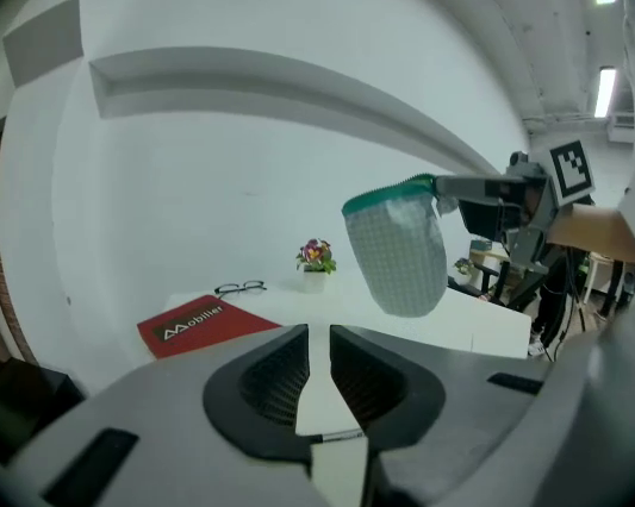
1. Work out how far point (453, 133) is from the camera's viewpoint. (in cm) Number only.
73.5
2. Find the depth of point (269, 299). (in cm) Number only.
46.6
3. Give the 3D distance separating point (453, 133) and point (394, 202). (in cm) Number only.
104.9
4. What depth does the camera see point (267, 258) at (cm)? Number only.
66.5
5. Tell me which of point (394, 202) and point (185, 183) sits nearer to the lens.
point (394, 202)
6. From the camera's point of view, is point (341, 73) more than 20 cm away? Reply YES or NO.
YES.
